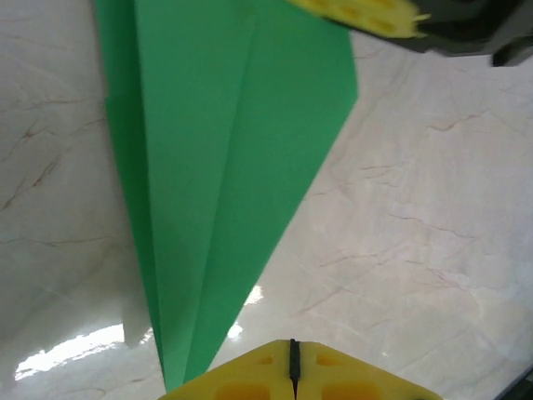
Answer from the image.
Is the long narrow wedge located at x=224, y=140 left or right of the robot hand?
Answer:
Left.
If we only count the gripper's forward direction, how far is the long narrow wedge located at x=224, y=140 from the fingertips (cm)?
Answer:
About 5.6 cm.
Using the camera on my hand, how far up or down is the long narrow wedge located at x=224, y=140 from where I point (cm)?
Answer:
Up: 4.4 cm.
